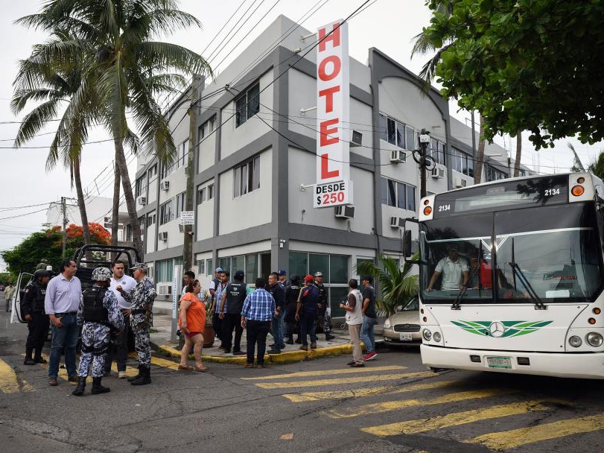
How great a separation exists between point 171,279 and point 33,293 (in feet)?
54.9

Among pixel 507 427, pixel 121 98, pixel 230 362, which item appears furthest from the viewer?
pixel 121 98

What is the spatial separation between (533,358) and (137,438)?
4.83 m

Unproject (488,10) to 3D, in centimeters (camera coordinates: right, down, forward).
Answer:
(216, -250, 575)

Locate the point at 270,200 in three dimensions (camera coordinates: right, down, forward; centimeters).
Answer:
(-108, -88, 1704)

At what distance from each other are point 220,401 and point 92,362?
215 centimetres

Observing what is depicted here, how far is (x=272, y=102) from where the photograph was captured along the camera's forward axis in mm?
17607

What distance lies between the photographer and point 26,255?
41305 millimetres

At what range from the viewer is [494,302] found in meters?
6.70

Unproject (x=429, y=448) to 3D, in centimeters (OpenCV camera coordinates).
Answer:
(122, 212, 472)

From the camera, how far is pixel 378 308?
16.1 meters

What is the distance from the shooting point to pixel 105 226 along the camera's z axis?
145 ft

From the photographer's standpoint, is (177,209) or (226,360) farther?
(177,209)

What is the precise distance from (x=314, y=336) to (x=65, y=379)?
5.66 m

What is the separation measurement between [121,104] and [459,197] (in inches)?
438

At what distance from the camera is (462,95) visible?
7801mm

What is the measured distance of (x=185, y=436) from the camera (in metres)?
5.23

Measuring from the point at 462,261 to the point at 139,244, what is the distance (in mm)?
12104

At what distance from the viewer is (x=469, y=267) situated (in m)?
7.07

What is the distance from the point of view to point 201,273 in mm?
22486

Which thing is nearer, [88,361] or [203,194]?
[88,361]

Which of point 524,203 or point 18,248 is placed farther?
point 18,248

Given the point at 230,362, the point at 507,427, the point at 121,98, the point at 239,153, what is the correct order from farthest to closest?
the point at 239,153
the point at 121,98
the point at 230,362
the point at 507,427
